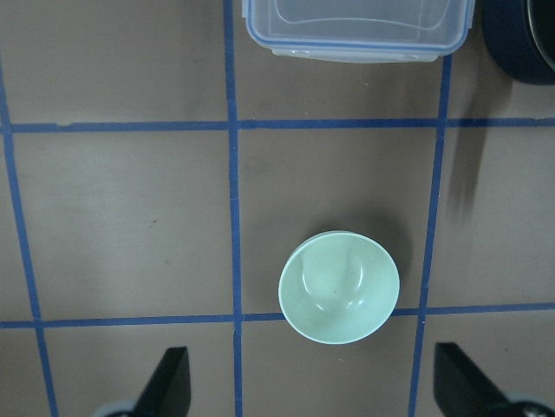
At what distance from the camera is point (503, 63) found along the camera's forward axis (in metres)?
0.43

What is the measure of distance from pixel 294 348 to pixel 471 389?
0.43 m

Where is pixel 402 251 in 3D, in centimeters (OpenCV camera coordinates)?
(15.2, 5.3, 49.8)

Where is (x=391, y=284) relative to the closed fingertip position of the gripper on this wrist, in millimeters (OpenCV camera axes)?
(115, 28, 294)

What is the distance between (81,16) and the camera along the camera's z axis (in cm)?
41.1

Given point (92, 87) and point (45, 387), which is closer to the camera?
point (92, 87)

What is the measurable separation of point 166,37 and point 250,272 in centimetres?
27.9

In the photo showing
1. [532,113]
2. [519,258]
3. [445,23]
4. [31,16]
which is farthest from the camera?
[519,258]

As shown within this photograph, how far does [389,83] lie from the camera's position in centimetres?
44.4

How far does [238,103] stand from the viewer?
1.448 feet

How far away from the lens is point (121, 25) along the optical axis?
415 mm

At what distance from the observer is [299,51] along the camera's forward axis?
36.5 centimetres

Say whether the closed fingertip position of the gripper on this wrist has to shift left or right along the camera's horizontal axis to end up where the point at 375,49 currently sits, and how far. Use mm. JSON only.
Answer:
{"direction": "right", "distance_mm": 74}

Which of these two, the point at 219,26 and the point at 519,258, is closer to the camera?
the point at 219,26

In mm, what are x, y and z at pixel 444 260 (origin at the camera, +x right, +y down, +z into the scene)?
(206, 64, 504)

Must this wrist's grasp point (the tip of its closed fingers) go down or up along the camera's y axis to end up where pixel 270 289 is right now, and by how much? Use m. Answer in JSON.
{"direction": "down", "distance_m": 0.043}

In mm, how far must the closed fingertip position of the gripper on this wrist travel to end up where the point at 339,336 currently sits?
329

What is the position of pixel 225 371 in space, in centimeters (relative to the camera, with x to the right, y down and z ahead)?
(-7.0, 21.4, 53.0)

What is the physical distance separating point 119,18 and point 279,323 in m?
0.39

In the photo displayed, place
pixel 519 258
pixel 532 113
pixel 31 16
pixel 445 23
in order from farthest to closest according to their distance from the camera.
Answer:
pixel 519 258, pixel 532 113, pixel 31 16, pixel 445 23

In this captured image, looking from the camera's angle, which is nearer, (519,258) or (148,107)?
(148,107)

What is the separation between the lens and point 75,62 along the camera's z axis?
0.42m

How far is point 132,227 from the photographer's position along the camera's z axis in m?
0.47

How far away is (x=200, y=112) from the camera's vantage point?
0.44 m

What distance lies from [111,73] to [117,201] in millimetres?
139

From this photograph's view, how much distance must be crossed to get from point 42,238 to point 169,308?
0.17 m

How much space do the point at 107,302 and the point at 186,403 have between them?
40.2 cm
